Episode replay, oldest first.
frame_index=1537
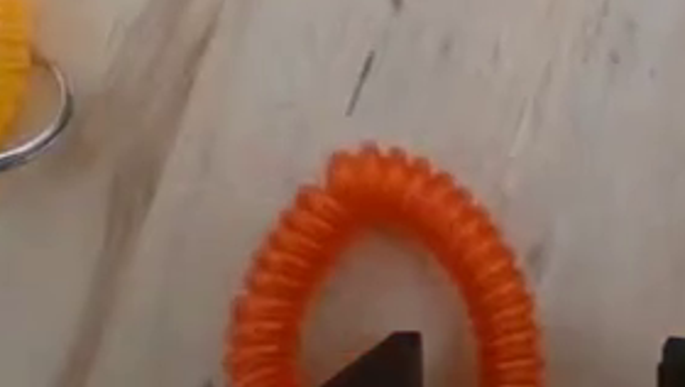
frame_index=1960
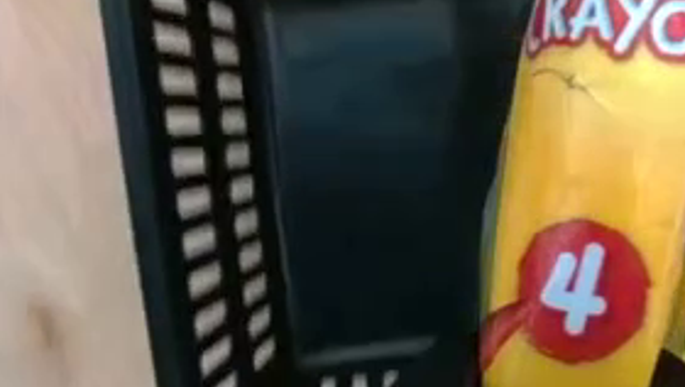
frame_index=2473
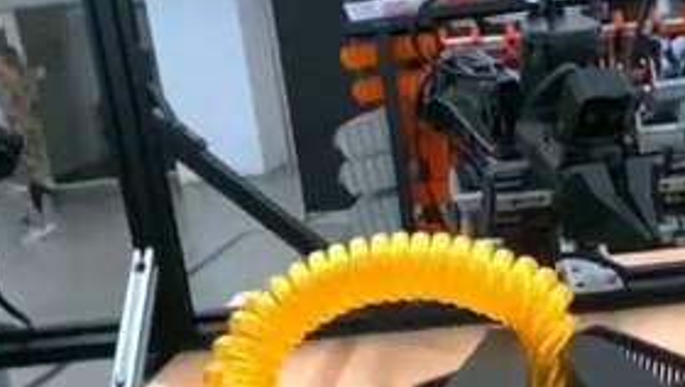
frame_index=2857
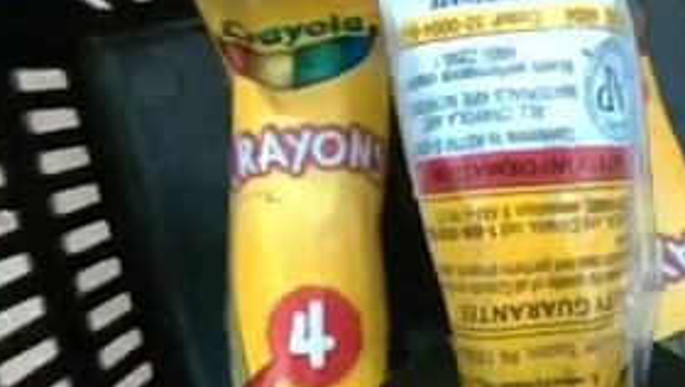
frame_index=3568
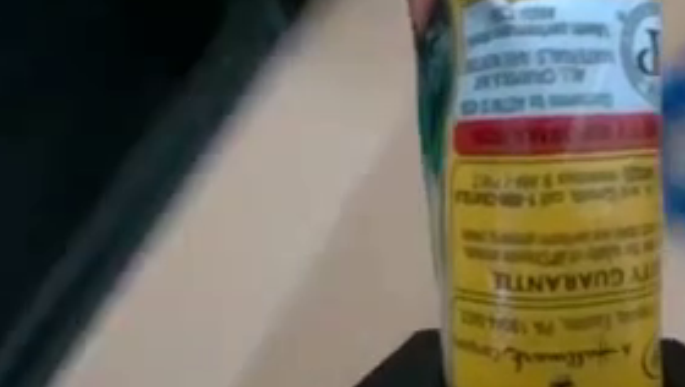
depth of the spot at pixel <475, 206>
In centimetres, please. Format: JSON {"value_cm": 8.3}
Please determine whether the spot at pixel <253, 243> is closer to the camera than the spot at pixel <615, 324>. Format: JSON {"value": false}
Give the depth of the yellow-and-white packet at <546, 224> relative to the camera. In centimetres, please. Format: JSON {"value_cm": 7.9}
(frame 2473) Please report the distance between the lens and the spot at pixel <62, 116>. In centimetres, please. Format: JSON {"value_cm": 436.6}
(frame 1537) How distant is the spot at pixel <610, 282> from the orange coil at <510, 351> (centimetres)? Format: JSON {"value_cm": 2.3}
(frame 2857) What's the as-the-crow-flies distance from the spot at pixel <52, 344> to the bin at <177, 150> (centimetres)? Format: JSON {"value_cm": 4.3}
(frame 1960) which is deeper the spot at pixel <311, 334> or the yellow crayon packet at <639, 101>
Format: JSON {"value": "spot at pixel <311, 334>"}
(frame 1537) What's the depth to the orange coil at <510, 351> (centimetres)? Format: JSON {"value_cm": 10.3}
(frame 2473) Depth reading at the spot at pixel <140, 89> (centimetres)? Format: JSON {"value_cm": 79.7}
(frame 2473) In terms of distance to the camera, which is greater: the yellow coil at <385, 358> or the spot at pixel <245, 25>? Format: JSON {"value": "spot at pixel <245, 25>"}
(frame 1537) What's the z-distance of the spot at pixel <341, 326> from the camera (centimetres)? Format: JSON {"value_cm": 11.2}
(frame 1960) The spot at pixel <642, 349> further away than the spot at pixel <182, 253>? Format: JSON {"value": false}
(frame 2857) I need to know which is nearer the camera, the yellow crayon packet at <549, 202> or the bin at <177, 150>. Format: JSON {"value": "yellow crayon packet"}
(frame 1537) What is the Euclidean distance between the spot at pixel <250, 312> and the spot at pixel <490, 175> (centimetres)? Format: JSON {"value_cm": 4.0}
